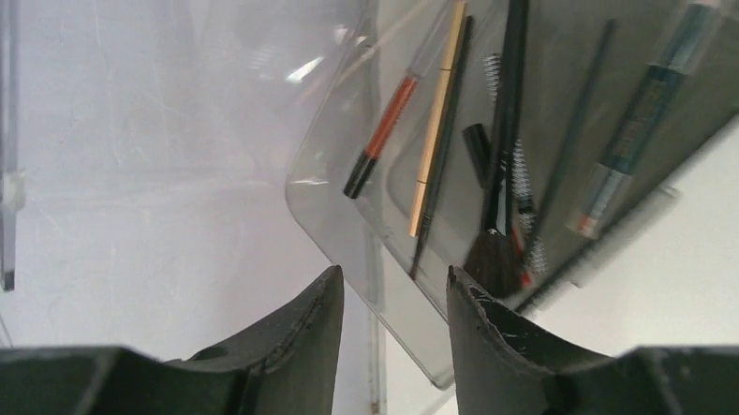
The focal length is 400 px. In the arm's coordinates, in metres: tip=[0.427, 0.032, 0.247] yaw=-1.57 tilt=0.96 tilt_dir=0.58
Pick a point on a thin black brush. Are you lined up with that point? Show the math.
Thin black brush: pixel (450, 108)
Going straight down, the gripper lands at: (507, 239)
Error right in the picture ≈ -0.044 m
Error up in the picture ≈ 0.078 m
Picture right, in the arm's axes = (cos(yaw), sin(yaw)) = (cos(-1.57), sin(-1.57)) = (0.001, -1.000)
Picture up, in the arm's axes = (-sin(yaw), cos(yaw)) = (1.000, 0.001)
Move = error right × picture right + error up × picture up = -0.044 × (0.001, -1.000) + 0.078 × (1.000, 0.001) = (0.078, 0.044) m
New position = tip + move = (0.427, 0.032) + (0.078, 0.044) = (0.505, 0.076) m
Length of the move = √(0.078² + 0.044²) = 0.090 m
Lined up (within 0.02 m)? 0.090 ≥ 0.02, so no
